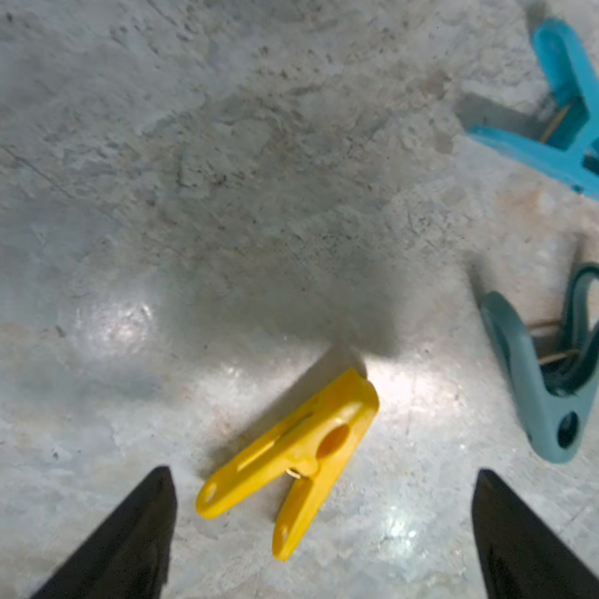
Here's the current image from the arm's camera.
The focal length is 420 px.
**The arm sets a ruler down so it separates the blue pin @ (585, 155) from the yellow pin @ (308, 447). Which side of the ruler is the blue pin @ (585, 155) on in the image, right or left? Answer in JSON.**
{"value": "right"}

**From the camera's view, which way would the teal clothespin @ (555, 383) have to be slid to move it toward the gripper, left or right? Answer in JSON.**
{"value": "left"}

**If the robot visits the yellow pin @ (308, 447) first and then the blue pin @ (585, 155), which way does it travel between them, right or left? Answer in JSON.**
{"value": "right"}

